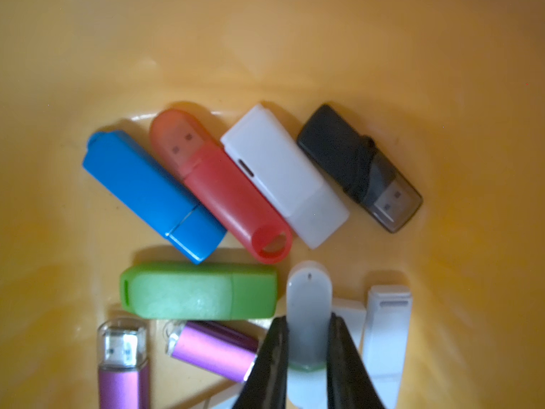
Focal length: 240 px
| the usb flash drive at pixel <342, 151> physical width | 18mm |
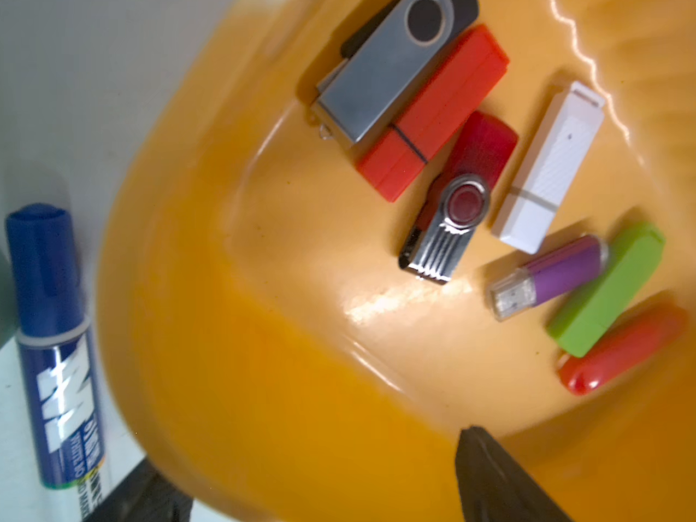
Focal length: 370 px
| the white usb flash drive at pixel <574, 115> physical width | 17mm |
